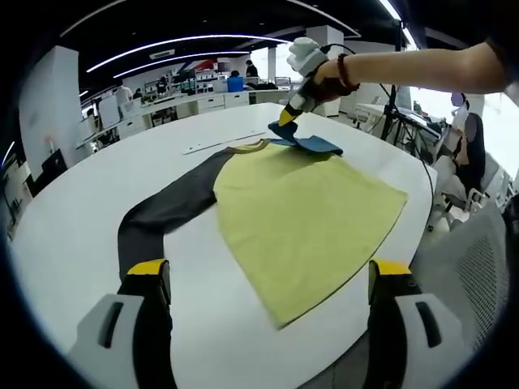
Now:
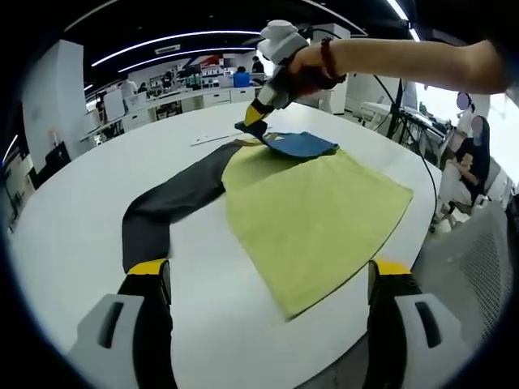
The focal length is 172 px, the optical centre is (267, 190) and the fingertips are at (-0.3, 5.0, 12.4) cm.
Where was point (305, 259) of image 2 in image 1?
[297, 267]
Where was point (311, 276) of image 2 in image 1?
[304, 284]
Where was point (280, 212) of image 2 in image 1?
[273, 221]
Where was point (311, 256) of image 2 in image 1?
[304, 263]
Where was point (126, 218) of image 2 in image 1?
[122, 229]
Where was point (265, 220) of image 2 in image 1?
[258, 229]
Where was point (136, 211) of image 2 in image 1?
[131, 222]
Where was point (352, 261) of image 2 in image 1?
[346, 266]
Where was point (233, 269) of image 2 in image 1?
[225, 280]
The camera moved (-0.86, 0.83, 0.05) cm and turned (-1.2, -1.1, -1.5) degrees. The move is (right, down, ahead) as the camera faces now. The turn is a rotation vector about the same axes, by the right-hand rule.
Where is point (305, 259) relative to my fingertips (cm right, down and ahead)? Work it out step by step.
Match in image 1: (297, 267)
Lens distortion: small
With the camera's turn undone = (297, 267) rotated by (1.2, 1.1, 1.5) degrees = (298, 264)
Disparity in x = 298 - 305 = -7 px, too small to triangulate
Depth by eye ≈ 19.4 cm
Right of the camera ≈ 4.6 cm
Down from the camera ≈ 8.5 cm
From the fingertips = (right, down, depth) - fingertips = (4.6, 8.5, 19.4) - (-0.3, 5.0, 12.4) = (4.9, 3.5, 7.0) cm
Between the fingers? no
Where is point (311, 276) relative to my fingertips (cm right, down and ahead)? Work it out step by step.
Match in image 1: (304, 284)
Lens distortion: too large to triangulate
Depth by eye ≈ 17.5 cm
Right of the camera ≈ 5.1 cm
Down from the camera ≈ 10.0 cm
From the fingertips = (right, down, depth) - fingertips = (5.1, 10.0, 17.5) - (-0.3, 5.0, 12.4) = (5.4, 5.0, 5.1) cm
Between the fingers? no
